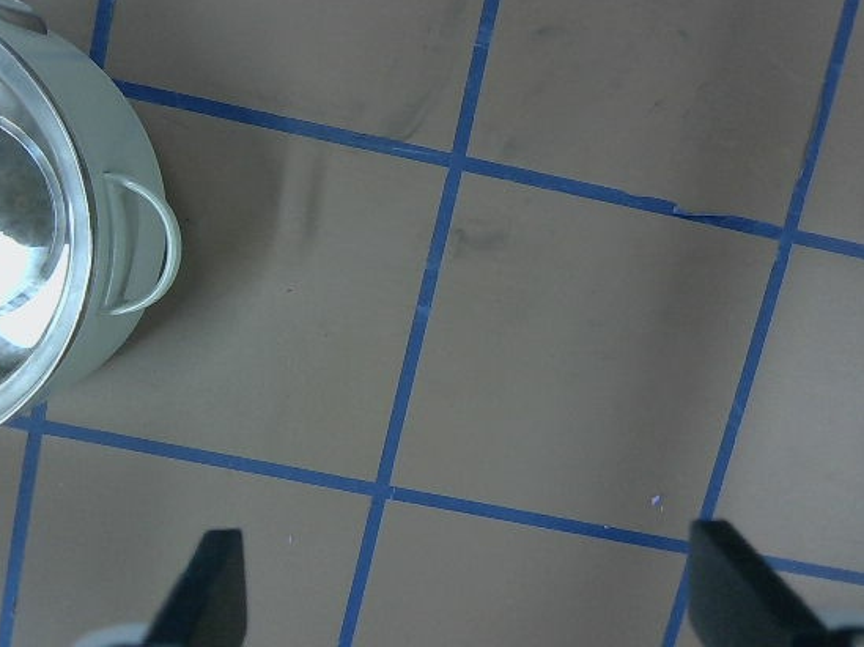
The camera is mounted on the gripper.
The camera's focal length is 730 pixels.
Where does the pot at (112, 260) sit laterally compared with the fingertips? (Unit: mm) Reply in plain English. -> To line the gripper up with the pot at (112, 260), it needs to move 162 millimeters to the left.
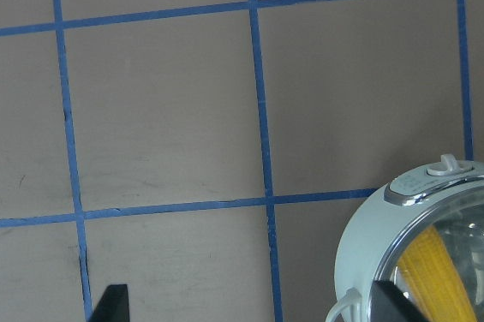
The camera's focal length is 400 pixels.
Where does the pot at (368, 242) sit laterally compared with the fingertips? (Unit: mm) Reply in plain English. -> To line the gripper up with the pot at (368, 242), it needs to move 136 millimeters to the right.
